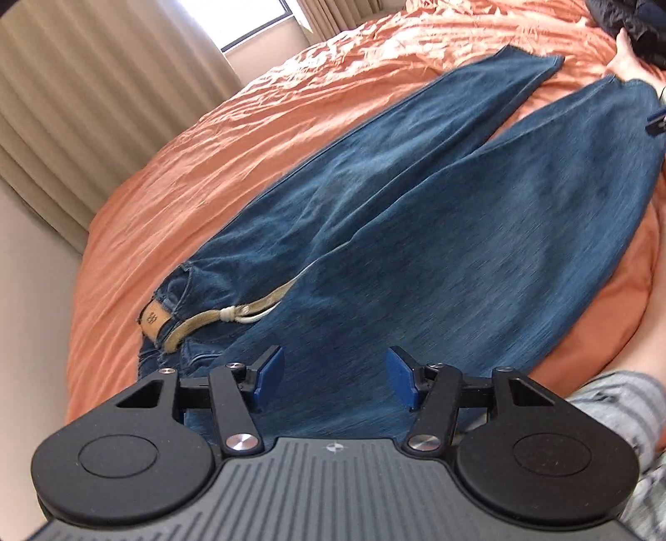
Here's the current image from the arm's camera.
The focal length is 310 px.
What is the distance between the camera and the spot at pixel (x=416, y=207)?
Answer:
~12.0 in
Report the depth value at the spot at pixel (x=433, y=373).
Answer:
~3.9 in
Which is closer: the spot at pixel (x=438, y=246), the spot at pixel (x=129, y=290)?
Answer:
the spot at pixel (x=438, y=246)
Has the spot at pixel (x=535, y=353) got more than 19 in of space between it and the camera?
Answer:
no
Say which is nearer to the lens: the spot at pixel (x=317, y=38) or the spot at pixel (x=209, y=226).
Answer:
the spot at pixel (x=209, y=226)
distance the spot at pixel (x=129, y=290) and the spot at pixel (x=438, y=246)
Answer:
~20.8 in
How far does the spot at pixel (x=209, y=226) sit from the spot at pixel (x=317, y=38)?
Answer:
~67.3 in
